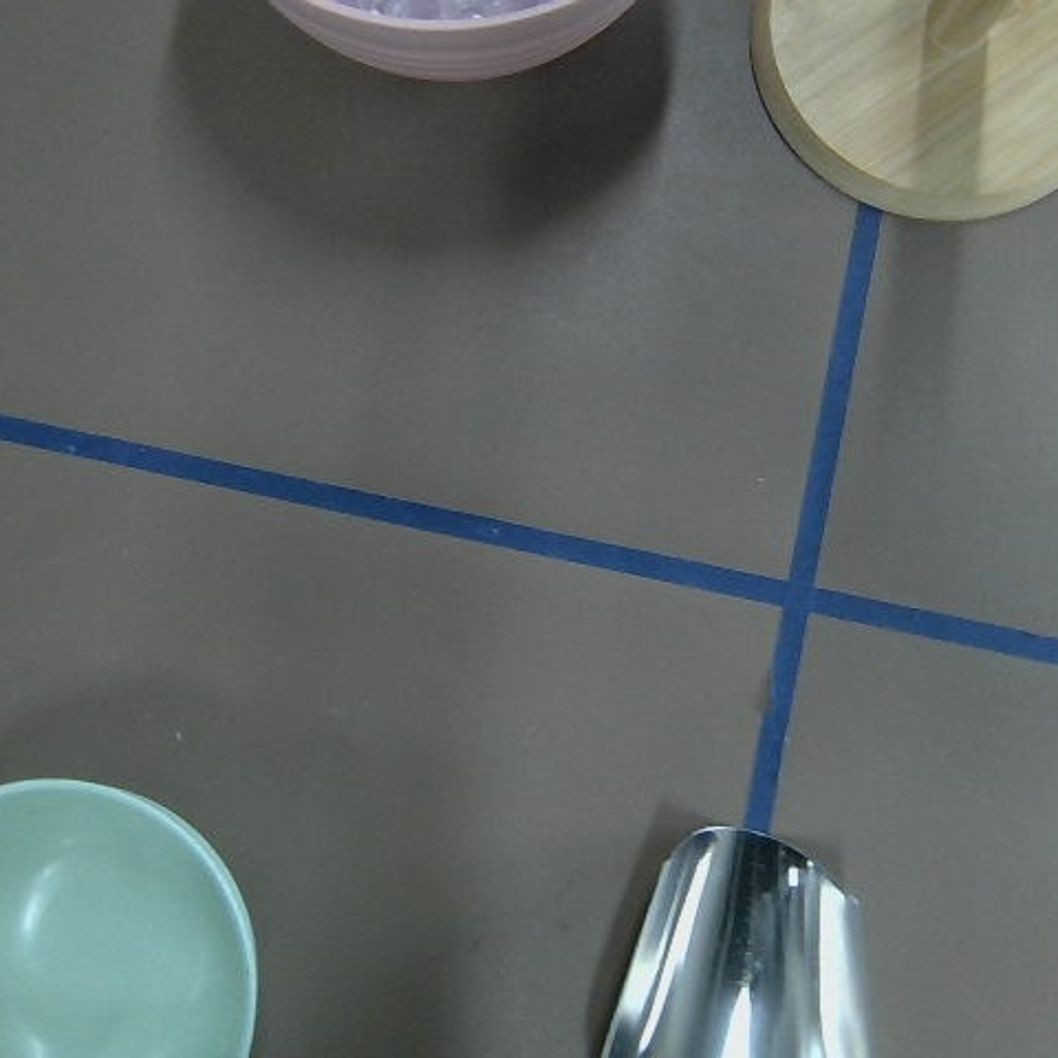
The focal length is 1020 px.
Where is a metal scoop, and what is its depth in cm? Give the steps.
Location: (743, 968)
Endpoints: (638, 942), (858, 942)
Size in the image = 858 - 638 = 220 px
Physical size ≈ 8.0 cm
Distance from the camera = focal length × physical size / size in the image = 1020 × 8.0 / 220 = 37.1 cm
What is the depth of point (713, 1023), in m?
0.349
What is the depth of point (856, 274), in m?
0.406
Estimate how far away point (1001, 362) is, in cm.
40.1
